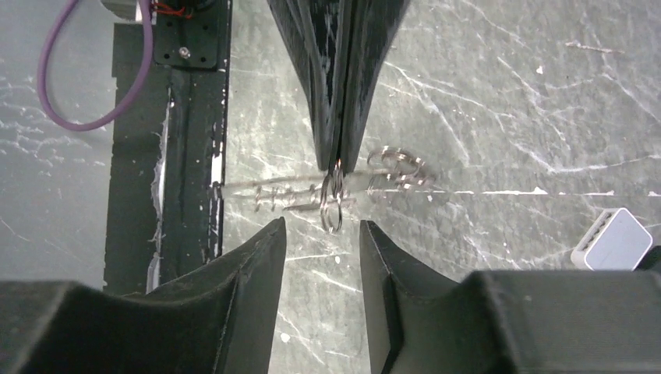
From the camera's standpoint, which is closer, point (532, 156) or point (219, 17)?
point (219, 17)

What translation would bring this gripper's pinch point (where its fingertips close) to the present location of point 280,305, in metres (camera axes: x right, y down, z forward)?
(-0.059, 0.120, 0.241)

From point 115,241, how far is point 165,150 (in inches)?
4.39

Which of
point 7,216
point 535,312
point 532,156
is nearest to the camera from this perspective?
point 535,312

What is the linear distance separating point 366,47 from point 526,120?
1.525ft

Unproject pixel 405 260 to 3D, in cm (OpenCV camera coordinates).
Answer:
(1.9, 2.1, 9.4)

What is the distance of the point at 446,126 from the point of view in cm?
45.2

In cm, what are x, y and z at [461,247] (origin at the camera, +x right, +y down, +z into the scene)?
(16.2, 8.0, 43.7)

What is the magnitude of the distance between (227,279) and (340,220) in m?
0.328

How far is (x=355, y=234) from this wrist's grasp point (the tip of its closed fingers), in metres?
0.270

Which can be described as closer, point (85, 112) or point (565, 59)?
point (85, 112)

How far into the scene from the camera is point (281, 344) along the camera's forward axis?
1.265ft

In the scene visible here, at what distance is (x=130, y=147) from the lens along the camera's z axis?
0.375 metres

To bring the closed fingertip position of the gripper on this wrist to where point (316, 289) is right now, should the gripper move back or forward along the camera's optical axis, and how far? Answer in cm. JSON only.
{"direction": "forward", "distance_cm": 25.0}

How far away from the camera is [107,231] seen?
362mm

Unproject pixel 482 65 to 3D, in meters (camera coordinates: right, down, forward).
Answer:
(0.204, -0.168, 0.472)

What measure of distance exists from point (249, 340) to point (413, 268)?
47mm

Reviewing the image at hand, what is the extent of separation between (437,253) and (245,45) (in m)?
0.354

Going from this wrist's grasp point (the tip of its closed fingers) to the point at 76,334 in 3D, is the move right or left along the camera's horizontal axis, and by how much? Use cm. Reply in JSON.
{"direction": "left", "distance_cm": 2.1}

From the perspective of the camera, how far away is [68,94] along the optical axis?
1.215ft

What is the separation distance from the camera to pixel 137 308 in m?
0.042

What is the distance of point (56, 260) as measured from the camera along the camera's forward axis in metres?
0.351

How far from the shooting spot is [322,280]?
0.401 meters

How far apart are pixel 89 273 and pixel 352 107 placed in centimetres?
38.4

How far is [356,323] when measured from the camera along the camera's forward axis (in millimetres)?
403

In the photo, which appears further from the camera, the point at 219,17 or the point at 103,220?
the point at 219,17

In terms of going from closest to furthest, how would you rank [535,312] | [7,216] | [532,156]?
[535,312], [7,216], [532,156]
